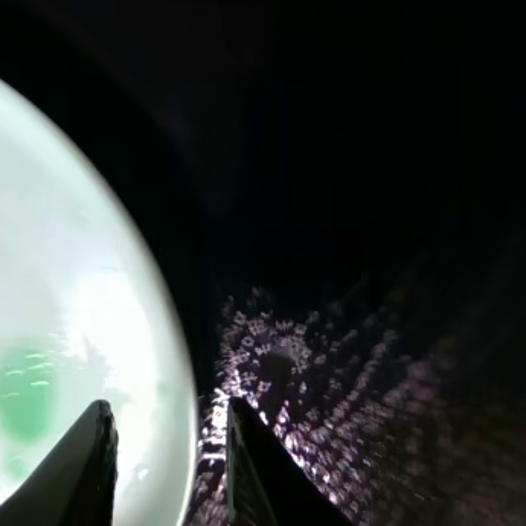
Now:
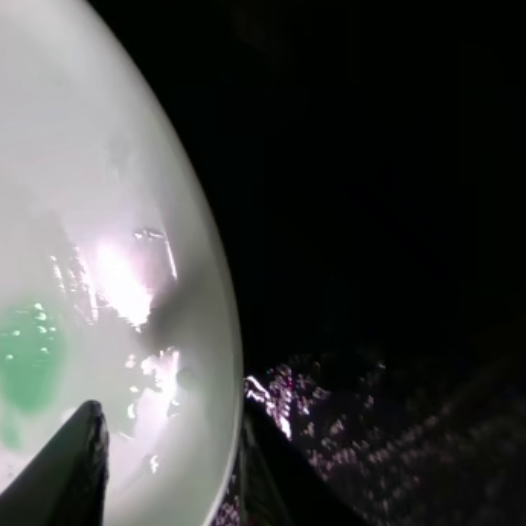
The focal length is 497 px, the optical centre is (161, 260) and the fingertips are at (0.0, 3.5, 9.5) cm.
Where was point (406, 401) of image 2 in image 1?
[330, 382]
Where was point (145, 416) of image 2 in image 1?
[130, 431]
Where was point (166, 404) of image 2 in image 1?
[147, 417]
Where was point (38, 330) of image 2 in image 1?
[32, 367]
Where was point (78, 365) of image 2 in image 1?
[68, 392]
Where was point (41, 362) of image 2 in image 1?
[36, 394]
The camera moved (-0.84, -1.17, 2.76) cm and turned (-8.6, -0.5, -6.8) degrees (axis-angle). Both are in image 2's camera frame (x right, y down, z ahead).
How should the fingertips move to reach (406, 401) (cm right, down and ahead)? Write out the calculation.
Same point in image 1: (330, 382)
Lens distortion: small
Corrected for the turn = (330, 382) rotated by (8.6, 0.5, 6.8) degrees = (319, 324)
Parallax in x = 319 - 406 = -87 px
Pixels from centre = 319 - 161 = 158 px
Depth = (focal length * move right - pixels from centre * move ahead) / parallax = (497 * (-0.84) - 158 * 2.76) / (-87) = (-417.48 - 436.08) / (-87) = -853.56 / (-87) = 9.8 cm
Right of the camera = (x - centre x) * depth / focal length = (406 - 161) * 9.8 / 497 = 4.8 cm
Down from the camera = (y - centre y) * depth / focal length = (401 - 260) * 9.8 / 497 = 2.8 cm
Offset = (right, down, depth) - fingertips = (4.8, 2.8, 9.8) - (0.0, 3.5, 9.5) = (4.8, -0.7, 0.3) cm
Between the fingers? maybe
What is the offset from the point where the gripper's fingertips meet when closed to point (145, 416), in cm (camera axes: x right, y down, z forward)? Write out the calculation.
Same point in image 1: (130, 431)
Lens distortion: small
Corrected for the turn = (130, 431) rotated by (8.6, 0.5, 6.8) degrees = (121, 347)
Parallax in y = 347 - 416 = -69 px
Pixels from centre = 347 - 260 = 87 px
Depth = (focal length * move down - pixels from centre * move ahead) / parallax = (497 * (-1.17) - 87 * 2.76) / (-69) = (-581.49 - 240.12) / (-69) = -821.61 / (-69) = 11.9 cm
Right of the camera = (x - centre x) * depth / focal length = (145 - 161) * 11.9 / 497 = -0.4 cm
Down from the camera = (y - centre y) * depth / focal length = (416 - 260) * 11.9 / 497 = 3.7 cm
Offset = (right, down, depth) - fingertips = (-0.4, 3.7, 11.9) - (0.0, 3.5, 9.5) = (-0.4, 0.2, 2.4) cm
Between the fingers? no
